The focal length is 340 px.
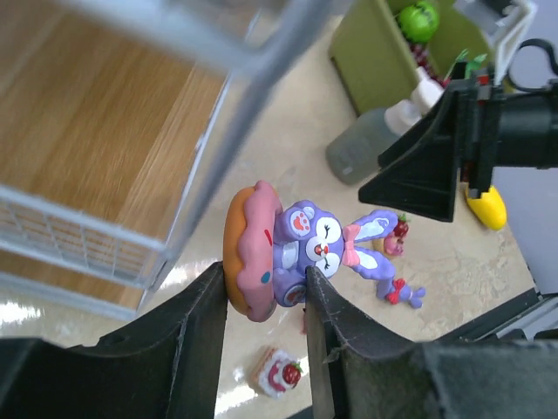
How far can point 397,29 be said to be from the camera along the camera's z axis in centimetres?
53.0

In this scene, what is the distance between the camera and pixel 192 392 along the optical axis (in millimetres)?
84

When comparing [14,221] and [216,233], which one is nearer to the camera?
[14,221]

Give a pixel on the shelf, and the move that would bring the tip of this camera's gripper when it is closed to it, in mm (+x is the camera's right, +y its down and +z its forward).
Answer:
[96, 122], offset (-98, -75, 42)

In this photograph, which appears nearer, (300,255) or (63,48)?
(300,255)

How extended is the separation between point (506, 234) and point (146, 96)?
2.715ft

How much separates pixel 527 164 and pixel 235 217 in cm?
24.2

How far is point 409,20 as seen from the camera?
68.6 centimetres

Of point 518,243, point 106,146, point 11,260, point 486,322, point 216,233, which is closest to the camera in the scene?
point 106,146

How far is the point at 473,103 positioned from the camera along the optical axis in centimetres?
22.7

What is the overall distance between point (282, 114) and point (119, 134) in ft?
1.389

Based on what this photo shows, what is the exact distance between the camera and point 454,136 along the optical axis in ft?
0.770

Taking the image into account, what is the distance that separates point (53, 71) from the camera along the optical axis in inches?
7.47

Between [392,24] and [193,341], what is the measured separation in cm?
58.7

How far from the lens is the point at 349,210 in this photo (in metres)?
0.582

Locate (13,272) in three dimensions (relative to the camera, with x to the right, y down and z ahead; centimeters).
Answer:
(-27.5, 6.1, 34.1)

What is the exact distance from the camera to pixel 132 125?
0.654ft

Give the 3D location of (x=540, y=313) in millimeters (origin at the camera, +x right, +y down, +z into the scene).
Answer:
(546, 216, 715)
